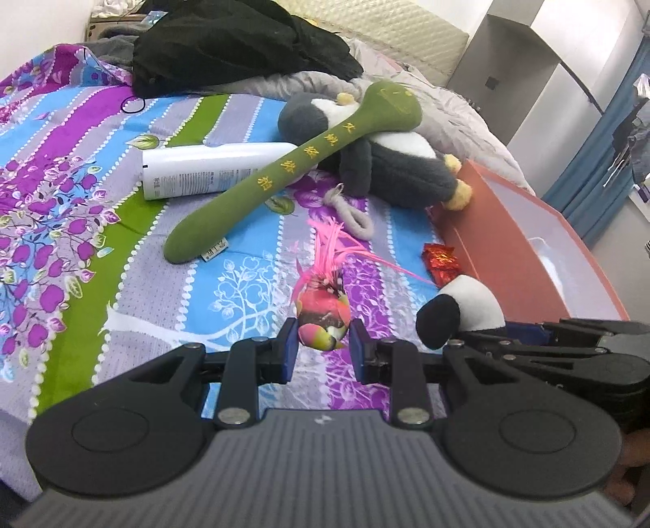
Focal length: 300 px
Which lies at a shorter distance from the camera: the long green plush stick at 284,166 or the grey penguin plush at 389,162?
=> The long green plush stick
How far away does point 412,63 sit from the point where this was shot? Spell it out.
=> Sixty-five inches
If I'm looking through this camera, how far away is the white bottle at 211,171? Spell it out.
=> Thirteen inches
Which one is more distant from the lens: point 73,277 or the small pink feathered bird toy at 322,310?
=> Point 73,277
Please report the distance between the lens and point 111,217. Spell it out.
=> Ten inches
